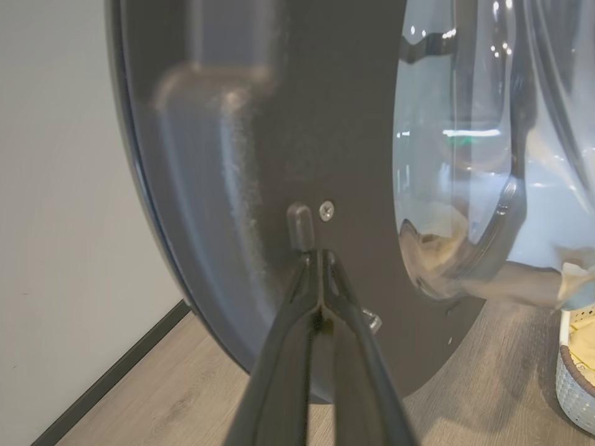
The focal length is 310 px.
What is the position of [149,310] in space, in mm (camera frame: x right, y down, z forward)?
(-382, 226, 814)

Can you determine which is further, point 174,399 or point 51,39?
point 174,399

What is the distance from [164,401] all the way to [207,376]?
10.4 cm

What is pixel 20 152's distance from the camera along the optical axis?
0.53m

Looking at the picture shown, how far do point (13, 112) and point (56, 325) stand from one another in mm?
417

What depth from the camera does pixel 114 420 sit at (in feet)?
2.25

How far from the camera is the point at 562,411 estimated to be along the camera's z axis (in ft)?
1.35

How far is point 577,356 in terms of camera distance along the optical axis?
41.4cm

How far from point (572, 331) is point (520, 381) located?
0.12 meters

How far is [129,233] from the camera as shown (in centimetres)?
72.8

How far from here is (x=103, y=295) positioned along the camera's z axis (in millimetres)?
711

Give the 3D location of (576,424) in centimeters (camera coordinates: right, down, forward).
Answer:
(38.7, 28.2, 37.7)

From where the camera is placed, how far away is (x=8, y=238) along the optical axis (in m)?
0.55

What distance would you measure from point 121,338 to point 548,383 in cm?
89.0

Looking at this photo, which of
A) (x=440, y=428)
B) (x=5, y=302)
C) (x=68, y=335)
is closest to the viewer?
(x=440, y=428)

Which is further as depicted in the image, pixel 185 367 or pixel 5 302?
pixel 185 367

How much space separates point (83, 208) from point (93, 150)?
0.389 ft

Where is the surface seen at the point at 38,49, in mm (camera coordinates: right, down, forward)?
(-437, -293, 511)

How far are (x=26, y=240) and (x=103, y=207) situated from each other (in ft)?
0.46

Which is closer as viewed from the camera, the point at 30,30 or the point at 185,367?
the point at 30,30

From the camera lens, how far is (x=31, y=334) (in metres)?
0.61

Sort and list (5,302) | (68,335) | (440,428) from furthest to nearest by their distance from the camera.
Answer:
(68,335) → (5,302) → (440,428)

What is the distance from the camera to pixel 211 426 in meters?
0.61
